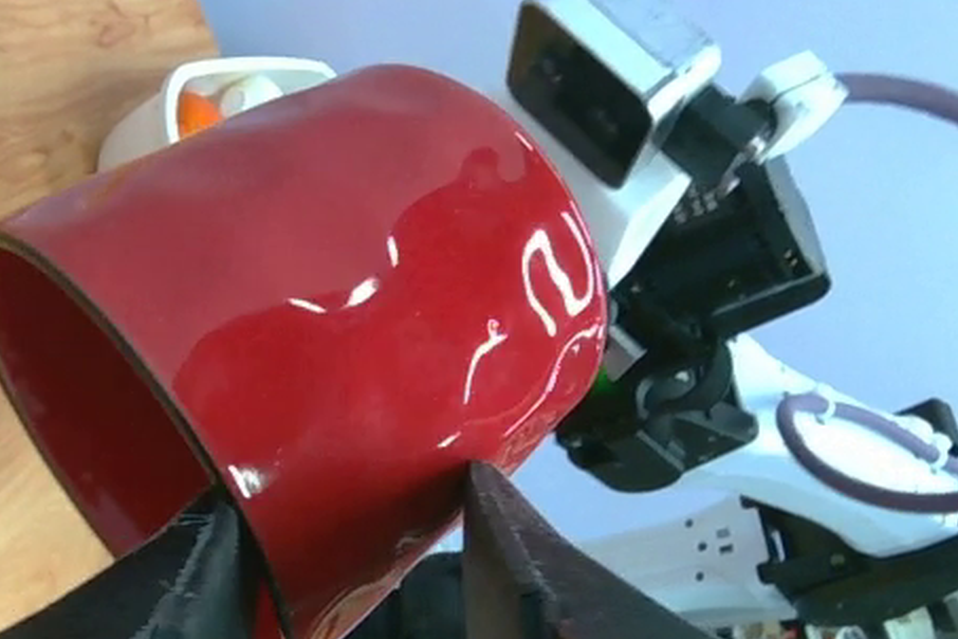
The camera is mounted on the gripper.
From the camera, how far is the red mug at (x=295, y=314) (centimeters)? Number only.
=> 12.4
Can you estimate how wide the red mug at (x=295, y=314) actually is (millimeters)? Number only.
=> 73
